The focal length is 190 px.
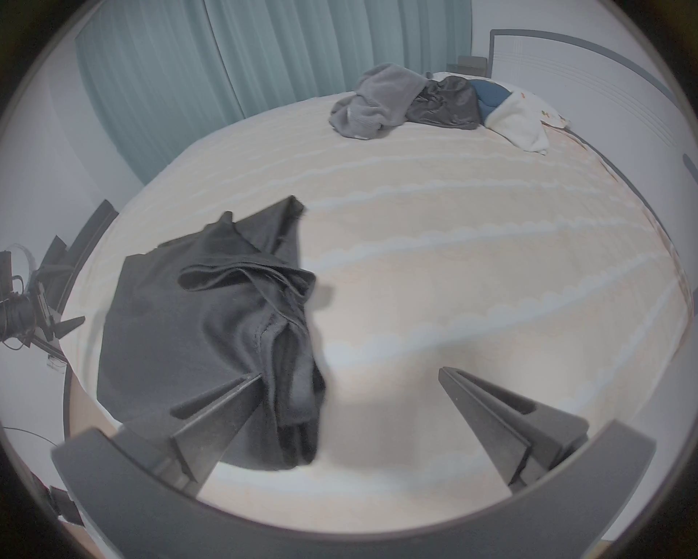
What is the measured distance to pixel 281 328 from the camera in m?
0.11

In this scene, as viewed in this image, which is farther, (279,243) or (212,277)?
(279,243)

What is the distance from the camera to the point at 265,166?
277 millimetres

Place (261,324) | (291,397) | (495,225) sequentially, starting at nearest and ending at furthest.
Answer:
1. (291,397)
2. (261,324)
3. (495,225)

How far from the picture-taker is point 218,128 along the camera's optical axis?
1.05 meters

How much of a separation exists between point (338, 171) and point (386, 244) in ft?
0.46

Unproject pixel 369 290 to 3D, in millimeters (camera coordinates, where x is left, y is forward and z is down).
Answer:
(-14, 131, 7)

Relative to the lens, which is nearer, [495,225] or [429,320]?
[429,320]

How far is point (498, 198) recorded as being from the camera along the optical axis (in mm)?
164

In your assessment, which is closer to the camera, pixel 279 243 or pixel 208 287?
pixel 208 287

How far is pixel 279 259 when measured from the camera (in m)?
0.15

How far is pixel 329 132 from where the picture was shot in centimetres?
32.6

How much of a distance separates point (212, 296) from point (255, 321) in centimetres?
4.3

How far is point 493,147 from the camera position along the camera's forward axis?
232mm

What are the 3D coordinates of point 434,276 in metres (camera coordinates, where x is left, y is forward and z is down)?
(-0.062, 0.129, -0.002)

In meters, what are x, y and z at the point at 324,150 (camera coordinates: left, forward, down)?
(0.040, 0.271, -0.212)

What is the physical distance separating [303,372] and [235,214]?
0.21m

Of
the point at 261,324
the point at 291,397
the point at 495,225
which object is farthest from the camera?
the point at 495,225

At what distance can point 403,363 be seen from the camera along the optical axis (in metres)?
0.10

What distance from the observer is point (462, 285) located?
12.1cm

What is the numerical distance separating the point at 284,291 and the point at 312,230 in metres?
0.07

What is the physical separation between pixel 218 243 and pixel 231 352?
104 mm

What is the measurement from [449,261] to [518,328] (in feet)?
0.23
